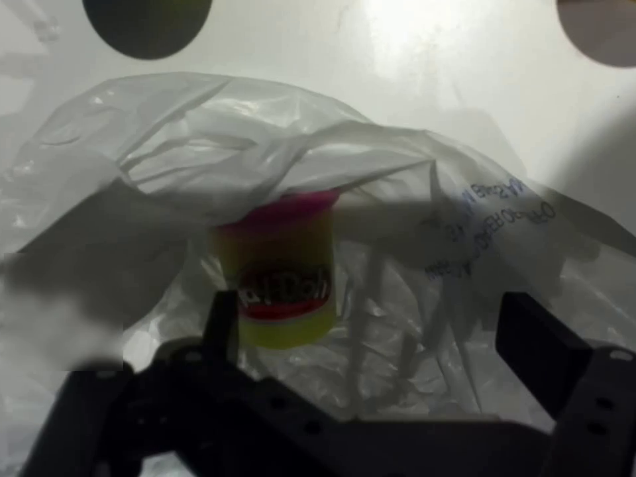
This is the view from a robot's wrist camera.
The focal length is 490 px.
please estimate depth for the crumpled plastic bag at (x=263, y=120)
Use metres. Format: JSON
=> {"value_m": 0.162}
Taking pixel (x=574, y=452) as the reference, how far behind it is pixel (x=478, y=295) in depth in metres? Format: JSON
=> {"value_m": 0.092}
which is nearer, the pink lid at (x=289, y=209) or pixel (x=521, y=401)
Format: JSON
=> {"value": "pink lid at (x=289, y=209)"}
For this photo, is pixel (x=252, y=213) or pixel (x=182, y=285) closer to the camera? Format: JSON
=> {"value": "pixel (x=252, y=213)"}
Pixel (x=73, y=112) — depth in metres? Format: JSON
=> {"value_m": 0.164}
How far is pixel (x=498, y=293) from where the picture was taken in metres? Format: JSON
=> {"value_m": 0.169}
